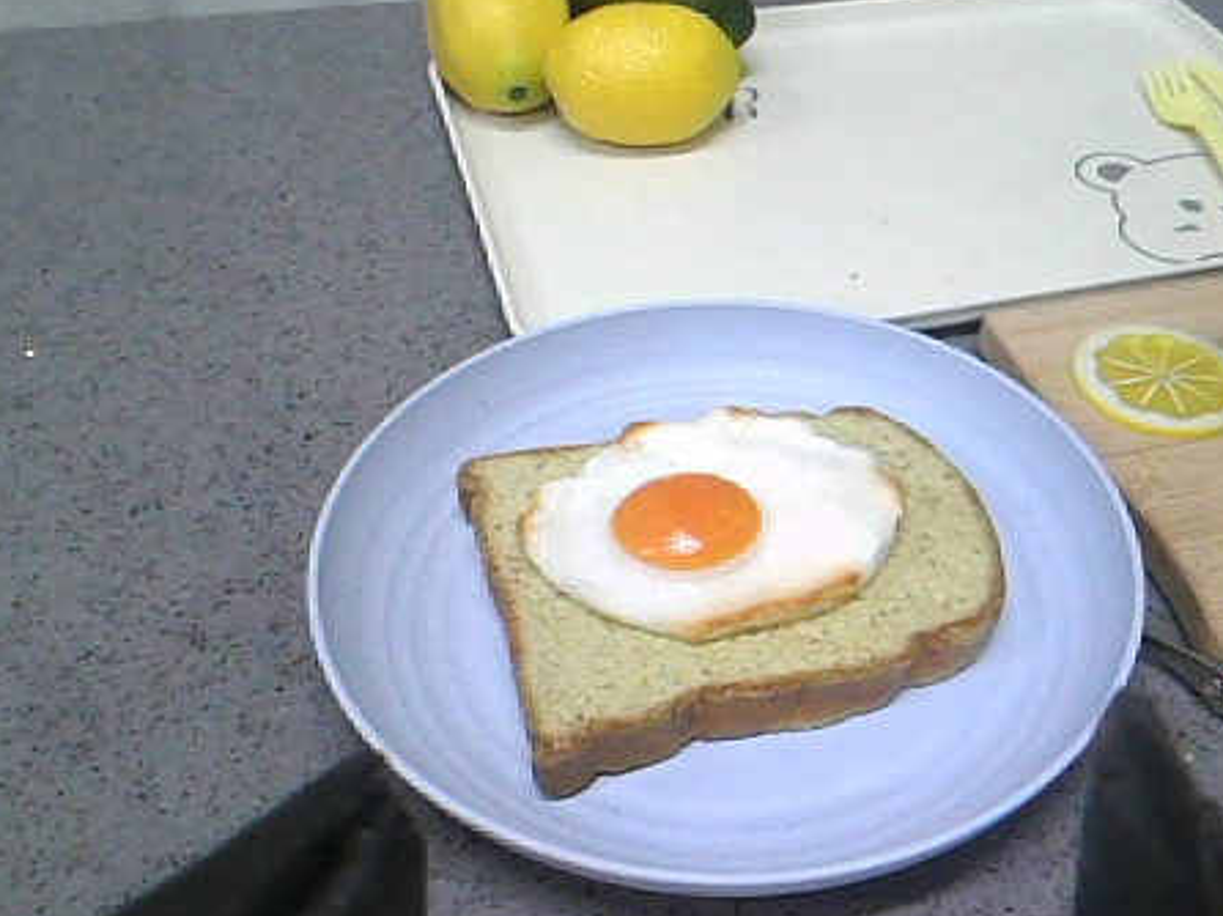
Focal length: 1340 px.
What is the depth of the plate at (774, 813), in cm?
34.5
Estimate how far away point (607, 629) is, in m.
0.35
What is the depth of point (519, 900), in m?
0.32
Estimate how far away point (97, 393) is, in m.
0.45
